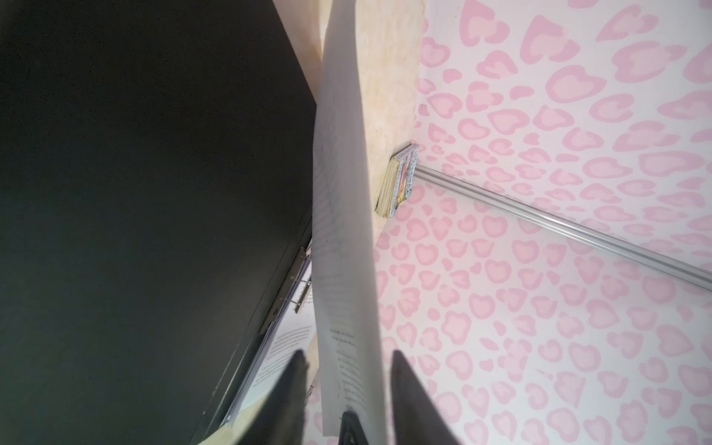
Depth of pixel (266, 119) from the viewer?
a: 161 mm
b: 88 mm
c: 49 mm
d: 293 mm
a
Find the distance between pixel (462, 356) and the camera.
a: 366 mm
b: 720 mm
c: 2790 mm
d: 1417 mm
b
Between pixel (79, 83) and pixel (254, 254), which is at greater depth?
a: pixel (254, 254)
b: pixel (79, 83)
a
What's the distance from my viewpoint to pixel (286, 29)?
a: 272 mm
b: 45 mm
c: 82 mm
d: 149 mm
d
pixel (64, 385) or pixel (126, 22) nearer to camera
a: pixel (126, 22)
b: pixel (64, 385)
a
